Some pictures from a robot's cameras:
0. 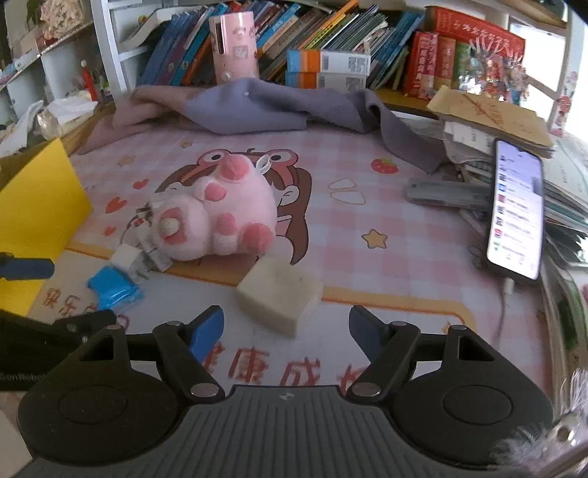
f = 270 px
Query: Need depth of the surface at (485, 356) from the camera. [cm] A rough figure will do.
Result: 6 centimetres
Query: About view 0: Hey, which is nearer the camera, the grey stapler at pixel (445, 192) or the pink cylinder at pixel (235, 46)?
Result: the grey stapler
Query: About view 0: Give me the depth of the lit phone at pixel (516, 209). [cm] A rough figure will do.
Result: 21 centimetres
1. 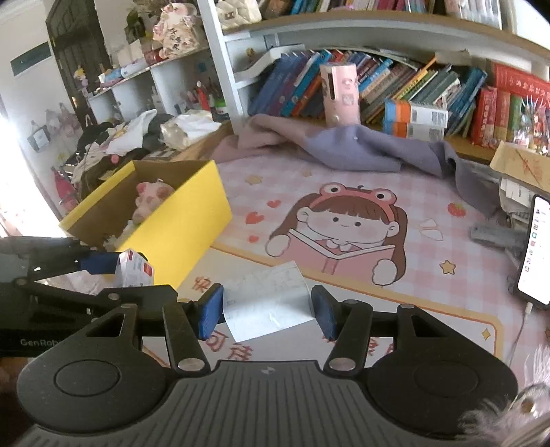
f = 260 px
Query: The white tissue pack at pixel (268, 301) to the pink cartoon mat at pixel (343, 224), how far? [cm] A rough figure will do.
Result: 29 centimetres
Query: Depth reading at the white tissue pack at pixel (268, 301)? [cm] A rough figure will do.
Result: 12 centimetres
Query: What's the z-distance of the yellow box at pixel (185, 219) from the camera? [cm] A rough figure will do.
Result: 35 centimetres
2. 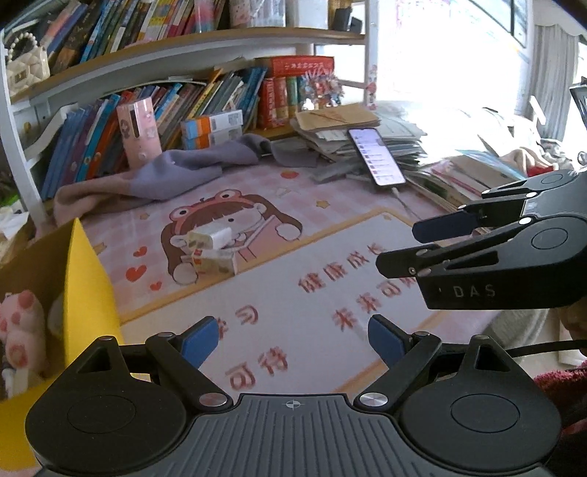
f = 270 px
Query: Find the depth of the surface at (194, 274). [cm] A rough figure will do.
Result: 34 centimetres
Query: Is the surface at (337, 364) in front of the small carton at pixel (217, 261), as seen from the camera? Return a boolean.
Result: true
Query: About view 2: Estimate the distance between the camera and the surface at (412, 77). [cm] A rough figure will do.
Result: 105 centimetres
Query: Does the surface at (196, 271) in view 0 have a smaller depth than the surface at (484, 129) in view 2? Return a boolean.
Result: true
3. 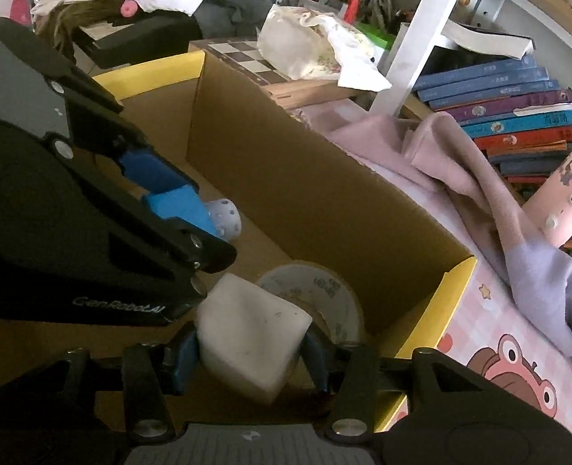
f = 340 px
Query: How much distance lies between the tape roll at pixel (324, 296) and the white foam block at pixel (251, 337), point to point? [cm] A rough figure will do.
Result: 12 centimetres
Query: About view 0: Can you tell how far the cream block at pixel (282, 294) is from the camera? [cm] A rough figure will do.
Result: 19 centimetres
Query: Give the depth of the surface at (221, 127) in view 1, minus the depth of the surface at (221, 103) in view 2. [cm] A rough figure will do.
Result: 13 centimetres
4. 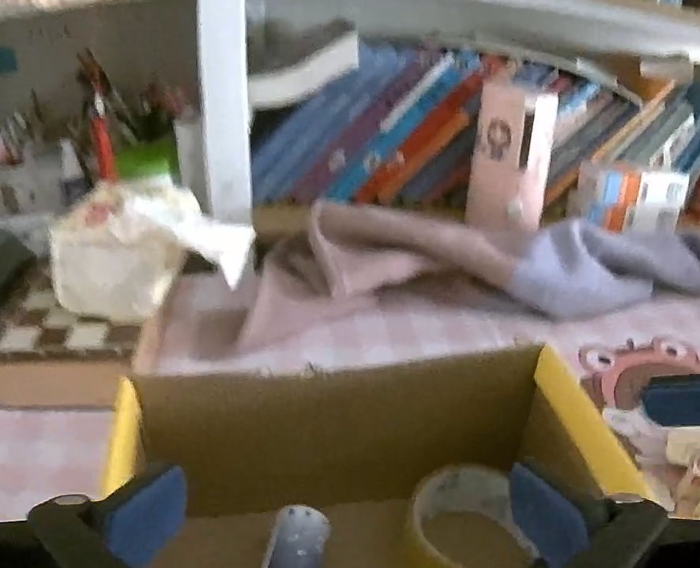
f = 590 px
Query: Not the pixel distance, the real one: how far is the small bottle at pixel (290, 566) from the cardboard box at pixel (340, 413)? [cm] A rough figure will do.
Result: 9 centimetres
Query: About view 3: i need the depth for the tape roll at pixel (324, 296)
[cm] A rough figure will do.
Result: 23 centimetres
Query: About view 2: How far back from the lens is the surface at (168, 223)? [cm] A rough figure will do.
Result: 43 centimetres
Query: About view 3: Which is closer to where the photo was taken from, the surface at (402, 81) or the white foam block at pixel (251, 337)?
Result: the white foam block at pixel (251, 337)
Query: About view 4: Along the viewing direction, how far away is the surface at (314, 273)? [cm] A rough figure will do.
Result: 54 centimetres
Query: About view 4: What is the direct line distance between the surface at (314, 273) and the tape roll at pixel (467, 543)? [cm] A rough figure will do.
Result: 29 centimetres
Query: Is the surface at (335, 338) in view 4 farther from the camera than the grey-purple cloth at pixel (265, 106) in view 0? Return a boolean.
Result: true
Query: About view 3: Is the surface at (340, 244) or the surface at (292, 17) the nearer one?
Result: the surface at (340, 244)
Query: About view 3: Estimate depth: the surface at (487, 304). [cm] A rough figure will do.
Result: 33 centimetres
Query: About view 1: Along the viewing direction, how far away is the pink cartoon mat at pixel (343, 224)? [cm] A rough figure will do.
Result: 39 centimetres
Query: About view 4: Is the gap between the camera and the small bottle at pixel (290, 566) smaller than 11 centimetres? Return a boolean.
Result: false
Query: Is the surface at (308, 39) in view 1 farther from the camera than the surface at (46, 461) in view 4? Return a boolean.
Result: true
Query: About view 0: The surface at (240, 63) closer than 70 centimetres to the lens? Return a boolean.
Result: true
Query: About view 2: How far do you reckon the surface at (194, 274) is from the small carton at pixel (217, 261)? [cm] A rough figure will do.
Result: 4 centimetres
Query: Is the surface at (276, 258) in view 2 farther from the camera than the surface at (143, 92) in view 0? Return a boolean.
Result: false
